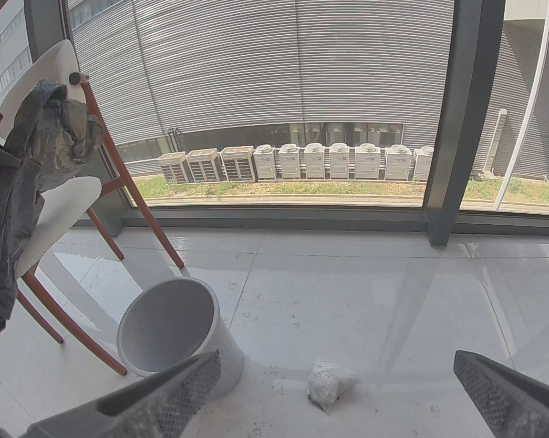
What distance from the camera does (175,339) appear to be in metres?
0.597

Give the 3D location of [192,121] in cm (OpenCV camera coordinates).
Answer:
(-32.2, -36.9, 93.4)

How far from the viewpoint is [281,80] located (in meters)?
0.761

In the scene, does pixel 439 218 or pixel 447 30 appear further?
pixel 439 218

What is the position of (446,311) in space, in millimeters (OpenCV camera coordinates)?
(489, 269, 572)

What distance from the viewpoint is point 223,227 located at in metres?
1.080

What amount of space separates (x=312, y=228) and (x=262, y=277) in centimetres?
28.6

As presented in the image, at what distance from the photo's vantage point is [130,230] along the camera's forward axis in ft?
4.012

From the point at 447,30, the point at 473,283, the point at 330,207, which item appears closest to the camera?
the point at 447,30

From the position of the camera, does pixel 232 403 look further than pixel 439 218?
No

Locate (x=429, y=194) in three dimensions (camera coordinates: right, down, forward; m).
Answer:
(0.573, -0.100, 0.808)

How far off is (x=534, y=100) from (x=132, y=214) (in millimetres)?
1782

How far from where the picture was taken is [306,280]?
78.1 cm

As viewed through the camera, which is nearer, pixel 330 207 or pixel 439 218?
pixel 439 218

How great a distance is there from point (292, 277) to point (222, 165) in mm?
531

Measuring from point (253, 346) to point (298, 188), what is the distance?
60.8 centimetres

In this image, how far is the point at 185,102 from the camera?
89.3cm

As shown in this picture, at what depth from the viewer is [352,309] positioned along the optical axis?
2.160ft

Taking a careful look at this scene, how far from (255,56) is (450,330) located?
3.333 feet

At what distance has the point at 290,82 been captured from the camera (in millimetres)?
757

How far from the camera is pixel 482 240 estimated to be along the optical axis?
2.450 feet

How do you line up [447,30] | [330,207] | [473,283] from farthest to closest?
[330,207]
[473,283]
[447,30]

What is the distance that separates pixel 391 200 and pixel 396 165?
0.489ft
